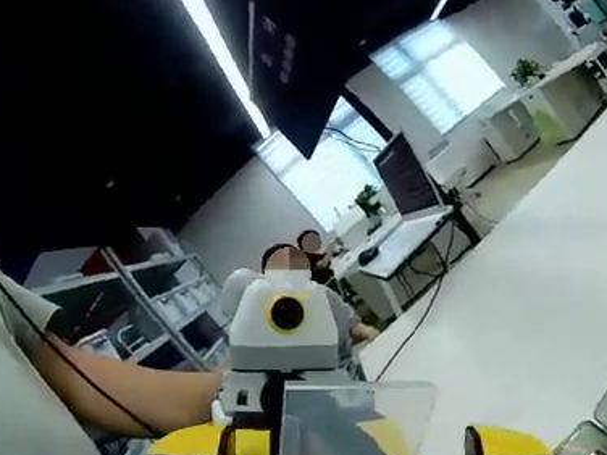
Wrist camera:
The camera sees point <544, 118> at a depth of 3.0 m.
Measured from the camera, the closer of point <488, 302> and point <591, 150> is point <488, 302>.
The camera depth at point <254, 197> is 4.5 m.
